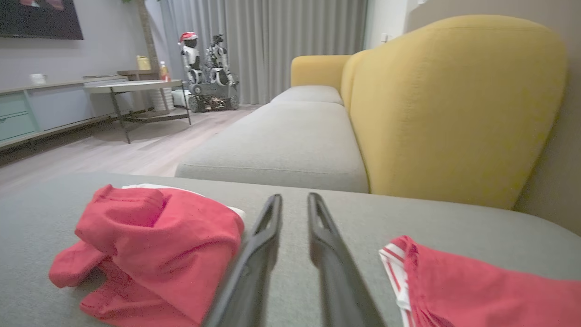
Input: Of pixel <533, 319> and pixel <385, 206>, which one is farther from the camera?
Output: Pixel <385, 206>
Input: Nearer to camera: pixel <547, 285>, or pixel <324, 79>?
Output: Pixel <547, 285>
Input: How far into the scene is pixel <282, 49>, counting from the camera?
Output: 3.516 m
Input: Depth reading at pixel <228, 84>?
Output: 3.362 m
